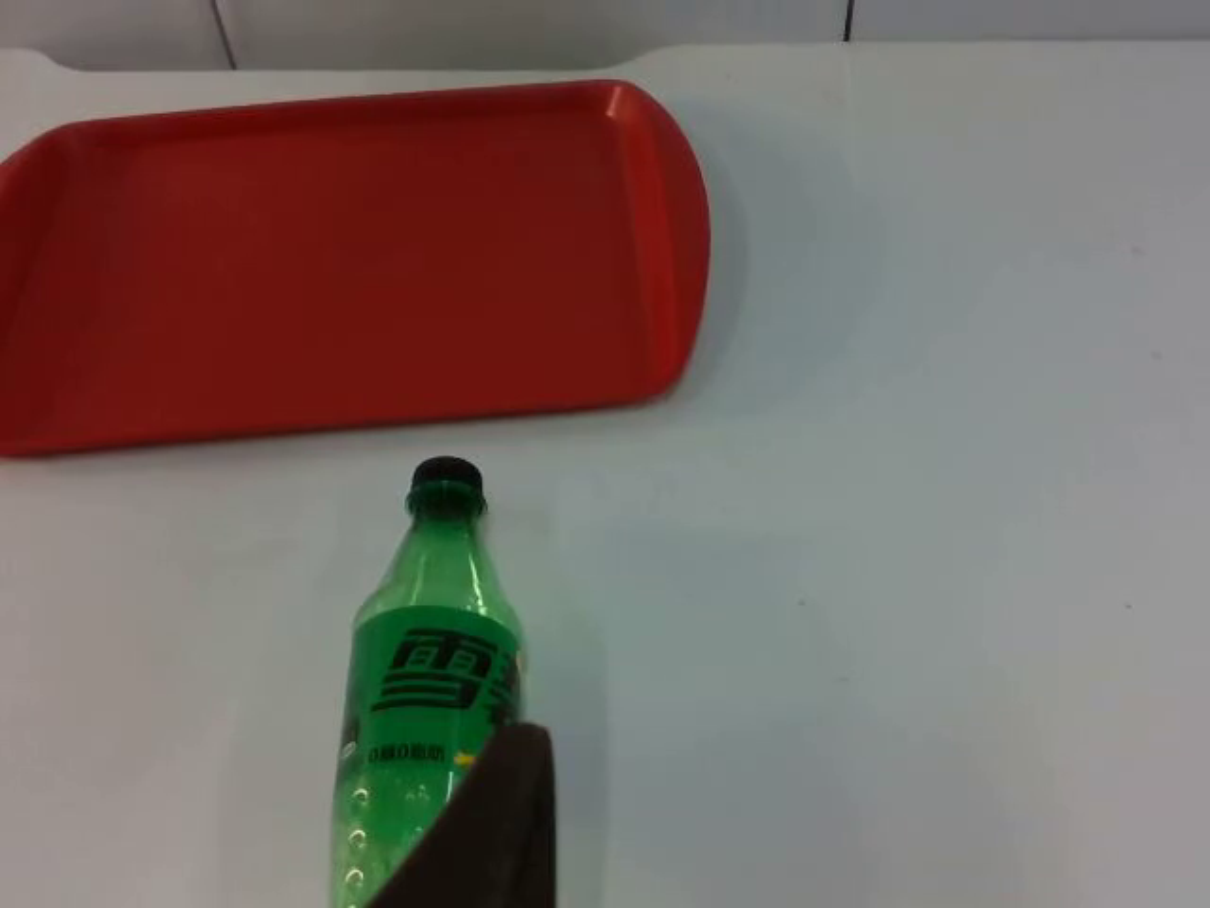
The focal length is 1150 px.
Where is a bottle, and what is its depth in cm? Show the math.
Location: (435, 666)
Endpoints: (349, 677), (518, 696)
Size in pixels = √((518 − 349)² + (696 − 677)²) = 170 px
Real size ≈ 5.7 cm
Depth = focal length × real size ÷ size in pixels = 1150 × 5.7 ÷ 170 = 38.6 cm
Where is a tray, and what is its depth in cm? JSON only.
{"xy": [392, 260], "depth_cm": 59.9}
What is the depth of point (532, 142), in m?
0.661
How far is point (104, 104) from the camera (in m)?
0.711
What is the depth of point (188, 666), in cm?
45.2
